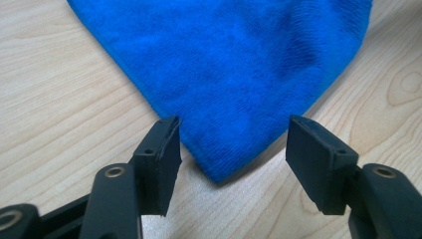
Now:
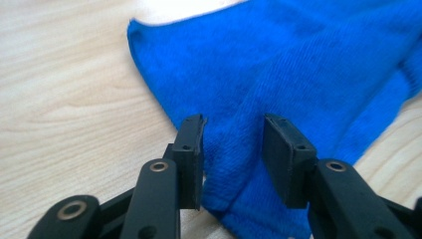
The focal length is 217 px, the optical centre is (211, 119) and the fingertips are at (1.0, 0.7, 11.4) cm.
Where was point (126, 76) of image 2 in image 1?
[64, 16]
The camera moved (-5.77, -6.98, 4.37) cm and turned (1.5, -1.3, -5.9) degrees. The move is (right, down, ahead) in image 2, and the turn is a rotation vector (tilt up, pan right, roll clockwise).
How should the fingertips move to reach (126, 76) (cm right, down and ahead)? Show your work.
In image 1: (64, 16)
Lens distortion: small
Corrected for the turn = (64, 16) rotated by (-1.5, 1.3, 5.9) degrees = (84, 10)
Parallax in y = 10 − 76 = -66 px
Pixels from centre = 10 − 119 = -109 px
Depth = (focal length × move down − pixels from centre × move ahead) / parallax = (217 × (-6.98) − (-109) × 4.37) / (-66) = (-1514.66 − (-476.33)) / (-66) = -1038.33 / (-66) = 15.7 cm
Right of the camera = (x − centre x) × depth / focal length = (126 − 211) × 15.7 / 217 = -6.1 cm
Down from the camera = (y − centre y) × depth / focal length = (76 − 119) × 15.7 / 217 = -3.1 cm
From the fingertips = (right, down, depth) − fingertips = (-6.1, -3.1, 15.7) − (1.0, 0.7, 11.4) = (-7.1, -3.8, 4.3) cm
Between the fingers? no
